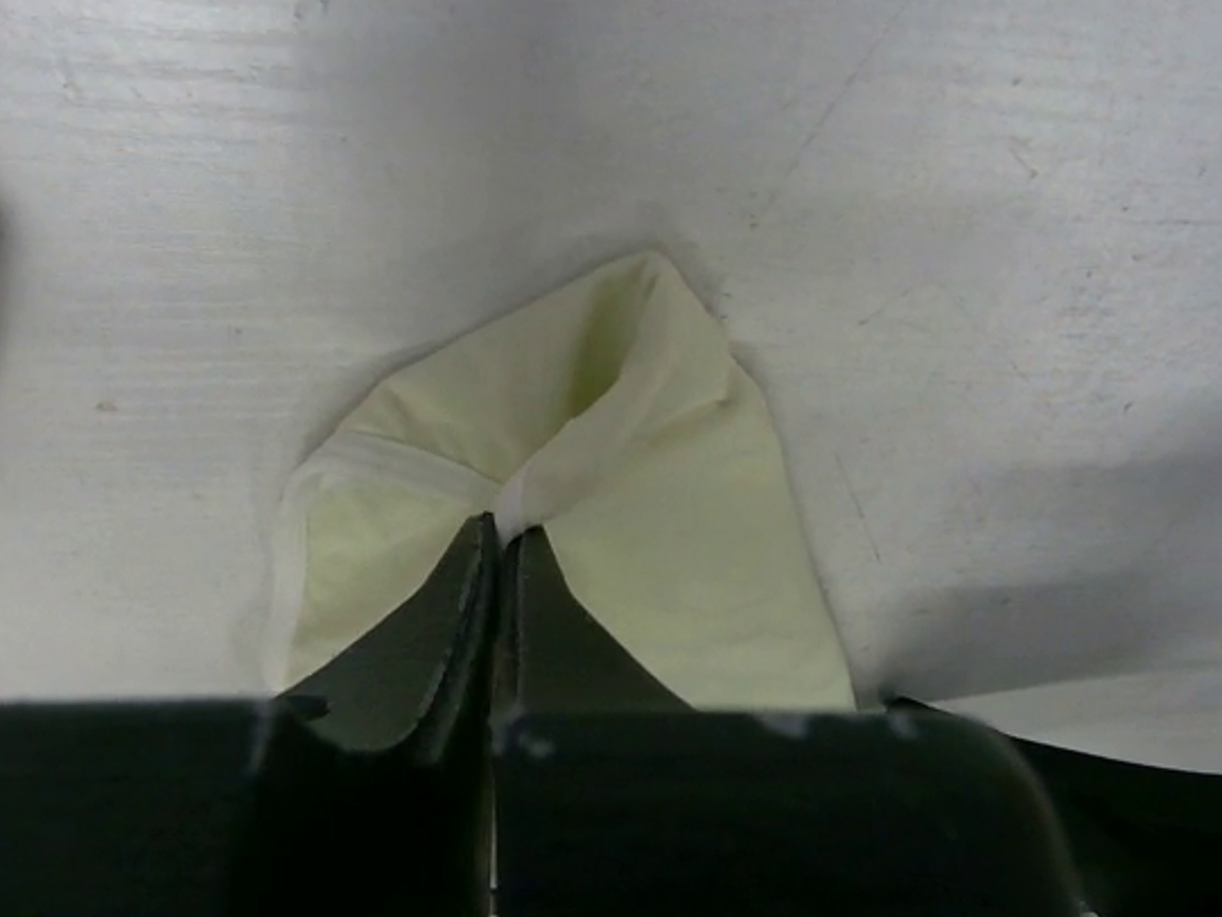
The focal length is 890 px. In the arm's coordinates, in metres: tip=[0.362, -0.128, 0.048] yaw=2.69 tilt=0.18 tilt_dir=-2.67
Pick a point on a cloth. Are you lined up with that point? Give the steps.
Cloth: at (595, 416)
Spot straight below the gripper: (500, 416)
Error right in the picture ≈ 0.017 m
Error up in the picture ≈ 0.003 m
Picture right, in the arm's axes = (cos(yaw), sin(yaw)) = (cos(2.69), sin(2.69)) = (-0.900, 0.436)
Picture up, in the arm's axes = (-sin(yaw), cos(yaw)) = (-0.436, -0.900)
Move = error right × picture right + error up × picture up = 0.017 × (-0.900, 0.436) + 0.003 × (-0.436, -0.900) = (-0.017, 0.005) m
New position = tip + move = (0.362, -0.128) + (-0.017, 0.005) = (0.345, -0.123) m
Distance to move = √((-0.017)² + 0.005²) = 0.018 m
Lined up (within 0.02 m)? 0.018 < 0.02, so yes
